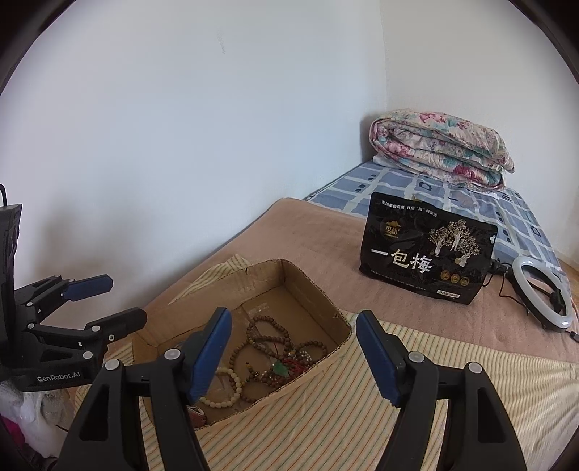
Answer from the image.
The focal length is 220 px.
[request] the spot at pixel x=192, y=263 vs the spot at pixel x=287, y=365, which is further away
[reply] spot at pixel x=192, y=263
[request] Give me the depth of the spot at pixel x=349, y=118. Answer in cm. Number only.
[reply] 80.5
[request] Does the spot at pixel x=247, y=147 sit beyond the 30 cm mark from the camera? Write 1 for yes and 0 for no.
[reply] 1
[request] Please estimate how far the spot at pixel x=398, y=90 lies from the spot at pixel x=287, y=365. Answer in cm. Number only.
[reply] 158.0
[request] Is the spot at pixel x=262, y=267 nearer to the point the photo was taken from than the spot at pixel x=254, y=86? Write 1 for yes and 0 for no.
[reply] 1
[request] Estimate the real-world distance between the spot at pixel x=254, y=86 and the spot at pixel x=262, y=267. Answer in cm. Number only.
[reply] 41.2
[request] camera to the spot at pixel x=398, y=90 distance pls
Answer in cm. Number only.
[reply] 103.6
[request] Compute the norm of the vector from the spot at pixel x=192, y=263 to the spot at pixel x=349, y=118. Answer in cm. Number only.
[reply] 83.2
